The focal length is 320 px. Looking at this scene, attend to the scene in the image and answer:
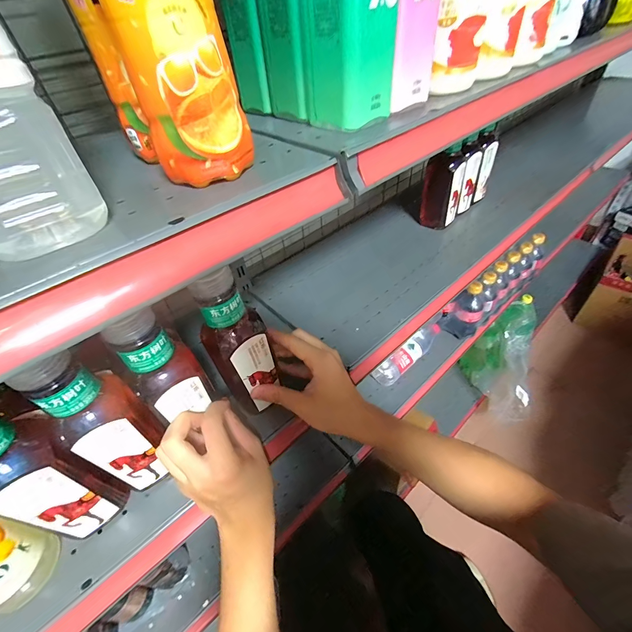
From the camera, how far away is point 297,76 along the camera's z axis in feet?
0.89

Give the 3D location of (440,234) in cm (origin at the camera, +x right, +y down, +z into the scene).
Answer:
(25.2, -16.4, 64.1)

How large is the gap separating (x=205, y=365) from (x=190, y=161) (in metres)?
0.27

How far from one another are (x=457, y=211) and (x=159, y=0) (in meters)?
0.64

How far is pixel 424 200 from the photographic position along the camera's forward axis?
0.66 meters

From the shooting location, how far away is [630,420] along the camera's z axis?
1.07 meters

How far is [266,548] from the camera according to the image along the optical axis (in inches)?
12.55

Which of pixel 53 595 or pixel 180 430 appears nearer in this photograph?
pixel 180 430

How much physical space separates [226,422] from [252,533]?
11.1 centimetres

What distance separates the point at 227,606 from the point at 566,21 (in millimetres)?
798

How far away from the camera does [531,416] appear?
1.22 m

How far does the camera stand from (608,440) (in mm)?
1128

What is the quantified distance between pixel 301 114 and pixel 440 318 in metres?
0.70

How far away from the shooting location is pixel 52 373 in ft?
0.79

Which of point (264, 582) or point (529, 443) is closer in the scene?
point (264, 582)

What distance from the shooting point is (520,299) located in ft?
3.41

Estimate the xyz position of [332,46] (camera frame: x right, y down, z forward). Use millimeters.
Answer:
(12, -196, 230)

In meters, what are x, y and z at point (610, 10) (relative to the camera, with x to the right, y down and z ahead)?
(0.463, -0.479, 0.497)

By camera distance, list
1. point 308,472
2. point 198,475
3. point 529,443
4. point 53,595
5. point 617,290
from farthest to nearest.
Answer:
point 617,290, point 529,443, point 308,472, point 53,595, point 198,475

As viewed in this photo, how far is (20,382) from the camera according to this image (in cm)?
22.6

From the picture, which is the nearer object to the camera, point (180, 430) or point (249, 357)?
point (180, 430)

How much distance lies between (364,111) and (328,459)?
0.58 meters

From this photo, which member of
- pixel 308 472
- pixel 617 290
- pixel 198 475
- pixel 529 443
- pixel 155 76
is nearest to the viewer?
pixel 155 76
